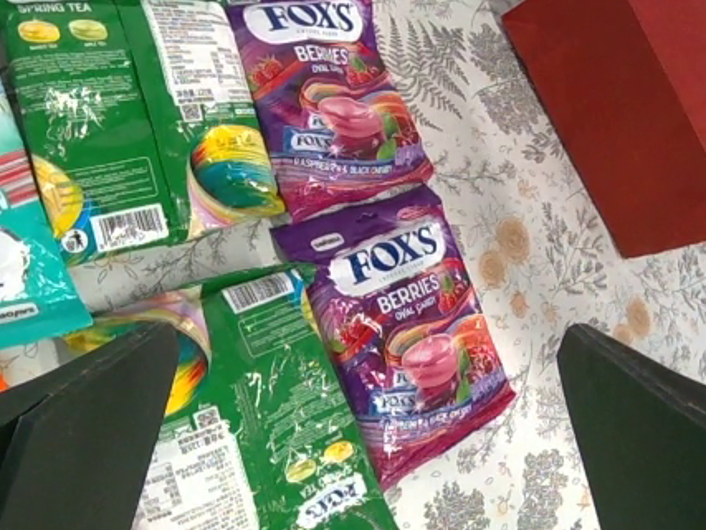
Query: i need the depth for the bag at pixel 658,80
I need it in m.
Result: 0.51
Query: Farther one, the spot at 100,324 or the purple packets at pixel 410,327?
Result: purple packets at pixel 410,327
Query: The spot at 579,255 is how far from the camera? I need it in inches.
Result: 23
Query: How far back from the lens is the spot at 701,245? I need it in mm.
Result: 723
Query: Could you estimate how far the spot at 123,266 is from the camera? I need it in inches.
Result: 14
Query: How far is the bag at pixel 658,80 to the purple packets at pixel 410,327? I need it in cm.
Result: 30
